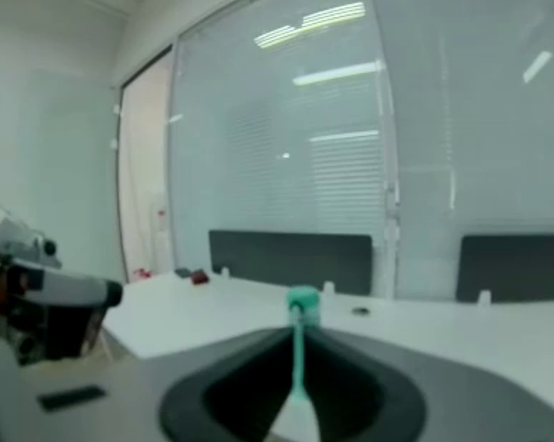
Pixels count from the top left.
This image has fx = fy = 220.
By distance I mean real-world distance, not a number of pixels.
Question: Pixel 307,266 and pixel 328,288: distance? Round it. Reply in plain English.
Answer: Roughly 5 in in a straight line.

Question: I want to know how far pixel 307,266 is from the camera. Round it. Reply in plain English.
Answer: Estimated at 33 in.

Question: Give the depth of pixel 176,338 relative to the camera. Round it. Reply in plain English.
Answer: That's 23 in.

Question: Which object lies further away from the lens, pixel 266,235 or pixel 216,241? Reply in plain English.
Answer: Pixel 216,241, I'd say.

Question: From where this photo was taken, how far away is pixel 322,32? Round it. Reply in plain English.
Answer: Pixel 322,32 sits about 30 in away.

Question: Work out how far pixel 214,145 is from pixel 266,235. Round it. Reply in plain English.
Answer: roughly 23 in

